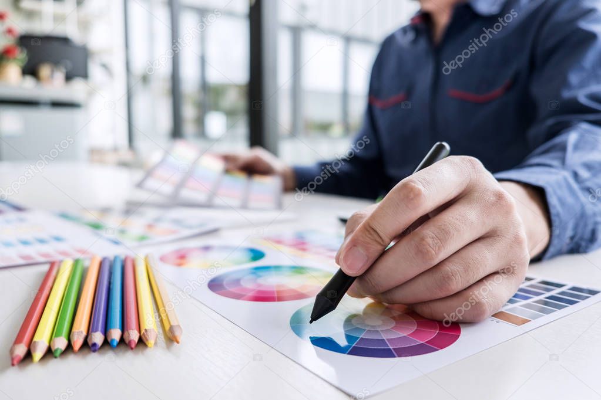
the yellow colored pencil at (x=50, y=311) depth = 13 in.
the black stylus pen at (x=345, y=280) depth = 13 in.
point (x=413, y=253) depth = 13 in.
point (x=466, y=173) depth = 14 in.
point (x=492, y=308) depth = 14 in.
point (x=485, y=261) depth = 14 in.
